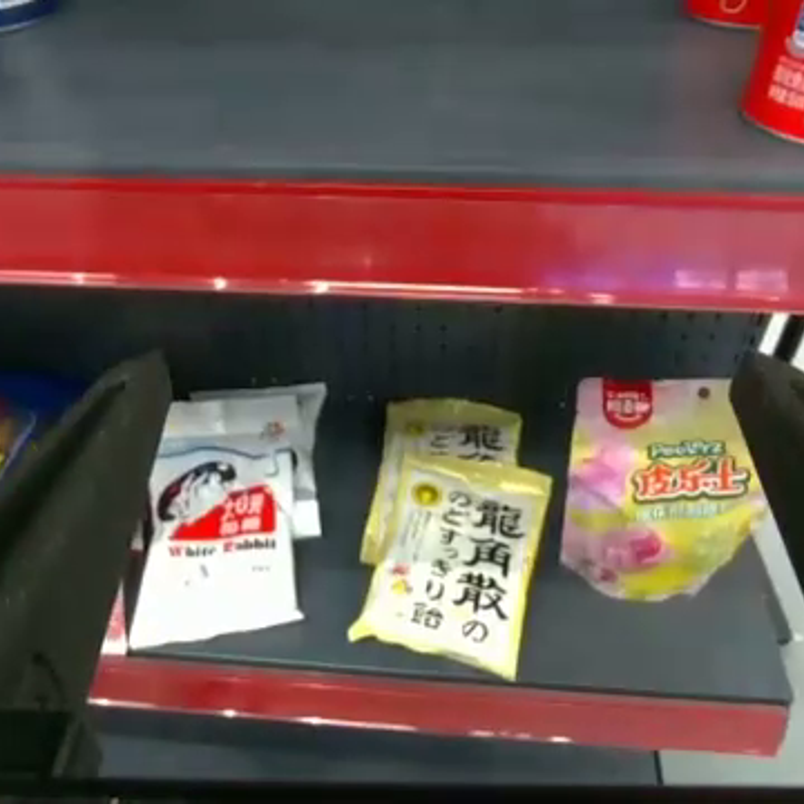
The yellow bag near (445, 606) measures 120 millimeters across.
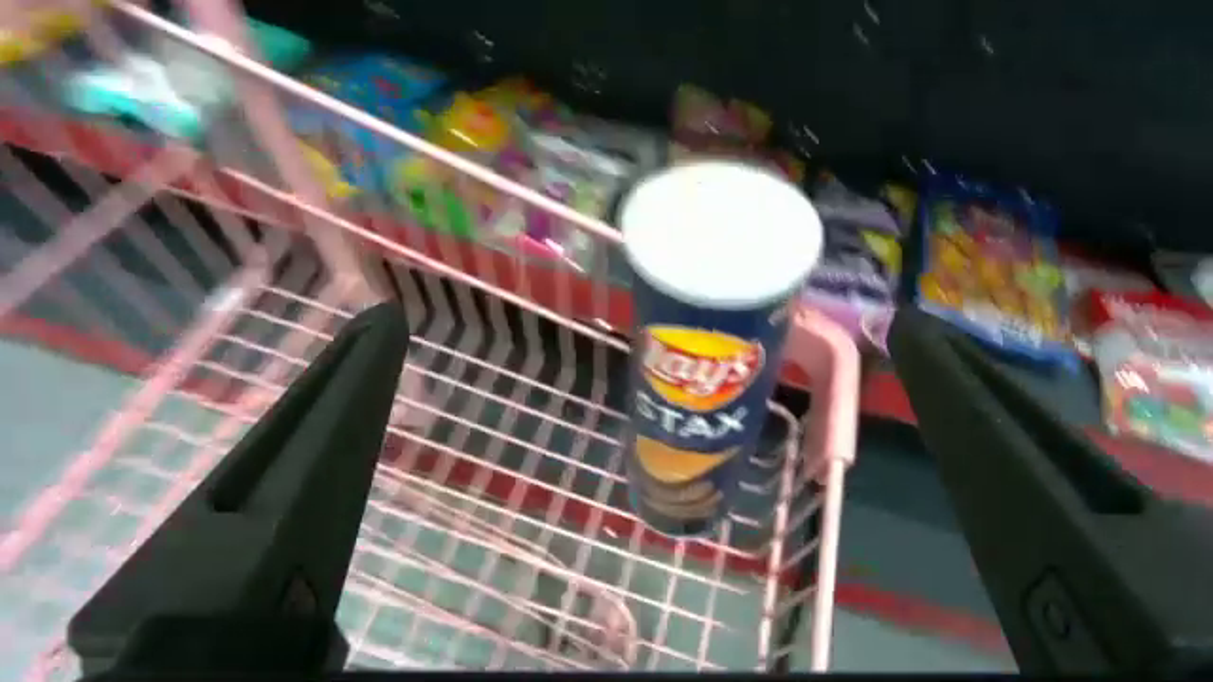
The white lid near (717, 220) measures 73 millimeters across.
